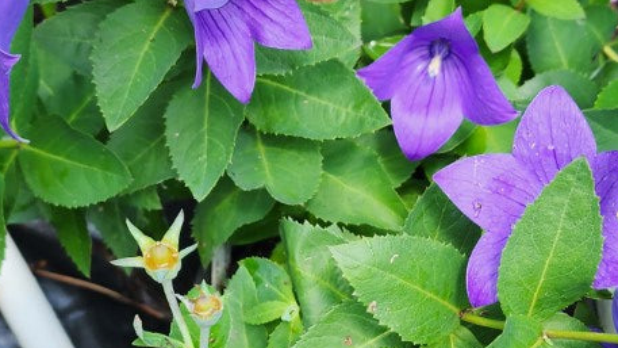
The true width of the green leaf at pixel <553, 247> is 2.4 centimetres.
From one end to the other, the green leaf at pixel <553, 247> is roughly 4.2 centimetres.
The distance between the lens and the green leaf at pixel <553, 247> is 45.3 centimetres.
